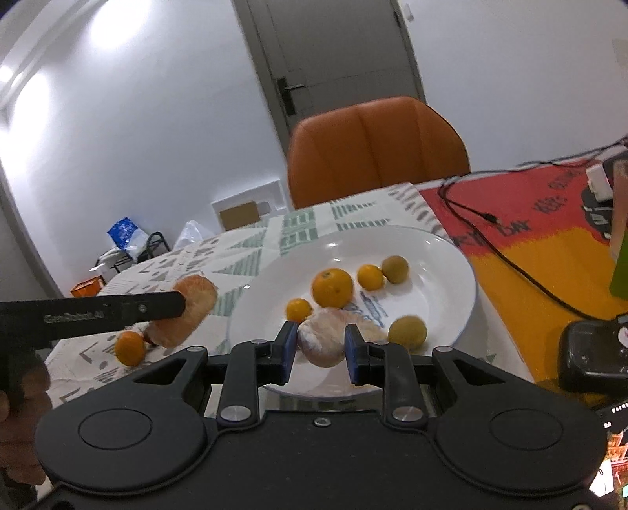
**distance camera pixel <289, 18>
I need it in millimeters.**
1213 millimeters

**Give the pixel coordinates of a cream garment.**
no cream garment in view

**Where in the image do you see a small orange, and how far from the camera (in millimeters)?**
<130, 347>, 265 millimeters

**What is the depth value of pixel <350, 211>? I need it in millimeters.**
463 millimeters

